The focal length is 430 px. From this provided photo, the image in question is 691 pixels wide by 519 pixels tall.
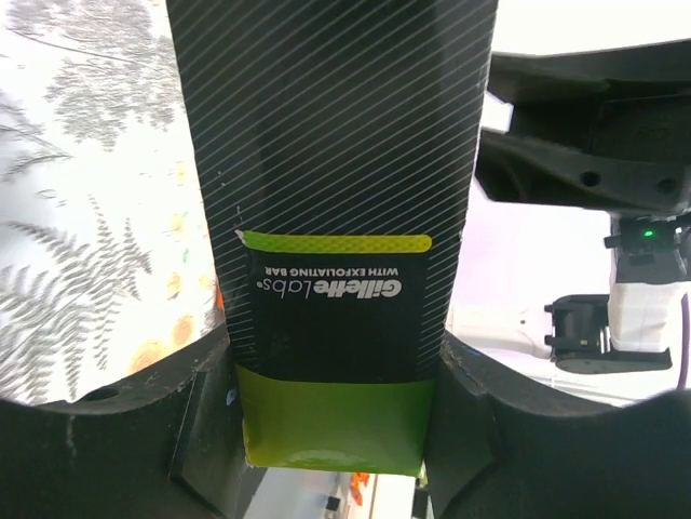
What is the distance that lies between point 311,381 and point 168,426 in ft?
0.134

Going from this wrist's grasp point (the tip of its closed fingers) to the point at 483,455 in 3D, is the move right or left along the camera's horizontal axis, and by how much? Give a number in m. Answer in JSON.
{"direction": "right", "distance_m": 0.026}

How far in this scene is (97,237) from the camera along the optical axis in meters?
0.225

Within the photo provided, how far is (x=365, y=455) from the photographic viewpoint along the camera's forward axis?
11.6 cm

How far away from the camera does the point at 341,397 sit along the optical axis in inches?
4.12

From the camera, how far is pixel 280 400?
10.7 centimetres

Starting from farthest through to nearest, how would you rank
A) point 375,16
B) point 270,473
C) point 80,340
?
point 270,473, point 80,340, point 375,16

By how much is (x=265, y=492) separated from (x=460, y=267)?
1.957 feet

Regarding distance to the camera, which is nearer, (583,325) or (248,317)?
(248,317)

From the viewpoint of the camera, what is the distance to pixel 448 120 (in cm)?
7.1

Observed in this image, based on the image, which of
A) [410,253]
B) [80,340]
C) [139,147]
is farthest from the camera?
[139,147]

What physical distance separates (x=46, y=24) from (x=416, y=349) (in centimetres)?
21.2

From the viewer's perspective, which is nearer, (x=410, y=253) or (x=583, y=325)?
(x=410, y=253)

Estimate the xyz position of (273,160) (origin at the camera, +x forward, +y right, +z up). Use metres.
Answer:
(0.075, -0.011, 0.018)

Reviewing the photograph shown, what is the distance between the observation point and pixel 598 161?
214 mm

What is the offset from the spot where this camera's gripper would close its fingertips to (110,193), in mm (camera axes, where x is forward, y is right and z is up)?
(81, -122, 56)

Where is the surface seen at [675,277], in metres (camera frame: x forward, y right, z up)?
(0.323, 0.261, -0.011)

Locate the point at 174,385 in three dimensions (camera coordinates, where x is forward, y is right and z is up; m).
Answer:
(0.078, -0.030, -0.022)

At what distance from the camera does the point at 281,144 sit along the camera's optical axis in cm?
7.4

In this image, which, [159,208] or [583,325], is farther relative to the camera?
[583,325]

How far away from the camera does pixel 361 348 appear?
3.81 inches

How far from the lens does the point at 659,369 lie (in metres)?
0.488

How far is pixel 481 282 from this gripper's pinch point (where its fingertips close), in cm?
82.2

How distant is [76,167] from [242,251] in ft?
0.555

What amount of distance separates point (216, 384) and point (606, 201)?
0.722 feet

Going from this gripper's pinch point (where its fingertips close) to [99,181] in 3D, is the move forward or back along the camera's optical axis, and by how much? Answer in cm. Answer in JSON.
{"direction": "forward", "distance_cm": 7.2}
